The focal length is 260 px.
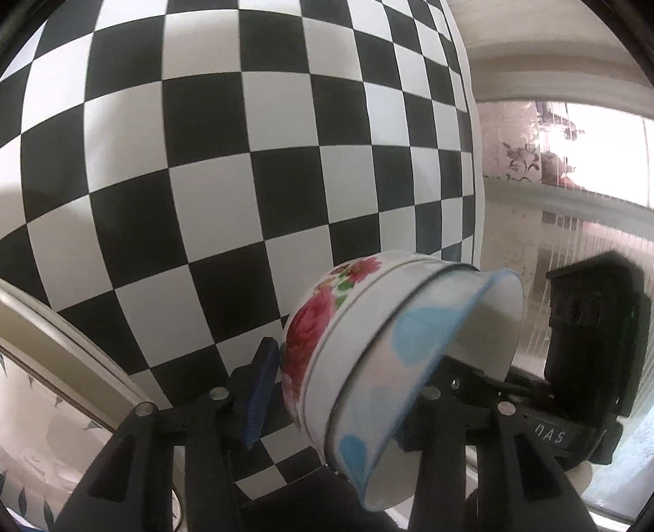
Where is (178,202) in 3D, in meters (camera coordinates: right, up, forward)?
(-0.058, 0.025, 0.088)

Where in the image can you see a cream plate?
[67, 325]

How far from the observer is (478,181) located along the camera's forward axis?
0.225 m

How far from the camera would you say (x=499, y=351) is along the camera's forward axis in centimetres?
13.3

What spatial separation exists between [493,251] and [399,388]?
0.394 metres

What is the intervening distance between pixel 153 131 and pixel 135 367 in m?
0.104

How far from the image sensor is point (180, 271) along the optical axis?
9.6 cm

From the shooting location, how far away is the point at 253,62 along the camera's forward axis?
0.280ft

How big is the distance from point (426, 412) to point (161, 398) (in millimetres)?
122

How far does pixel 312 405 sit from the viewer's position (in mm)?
93

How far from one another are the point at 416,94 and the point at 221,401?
0.672ft

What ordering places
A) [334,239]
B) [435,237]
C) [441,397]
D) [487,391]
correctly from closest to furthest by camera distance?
[441,397] → [487,391] → [334,239] → [435,237]

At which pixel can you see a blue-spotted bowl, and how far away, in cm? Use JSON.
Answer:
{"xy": [424, 325], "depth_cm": 7.9}

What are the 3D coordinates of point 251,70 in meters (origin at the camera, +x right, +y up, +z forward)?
(-0.033, 0.086, 0.086)

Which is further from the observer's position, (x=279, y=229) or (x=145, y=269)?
(x=279, y=229)

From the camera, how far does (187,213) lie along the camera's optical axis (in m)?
0.091

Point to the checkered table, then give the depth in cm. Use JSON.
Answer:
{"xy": [237, 154], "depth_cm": 9.6}

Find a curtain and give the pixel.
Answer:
(578, 176)

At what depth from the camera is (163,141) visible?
0.253 feet

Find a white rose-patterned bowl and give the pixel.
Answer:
(318, 325)

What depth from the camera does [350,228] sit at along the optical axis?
0.142 meters

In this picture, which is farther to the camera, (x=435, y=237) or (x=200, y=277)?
(x=435, y=237)
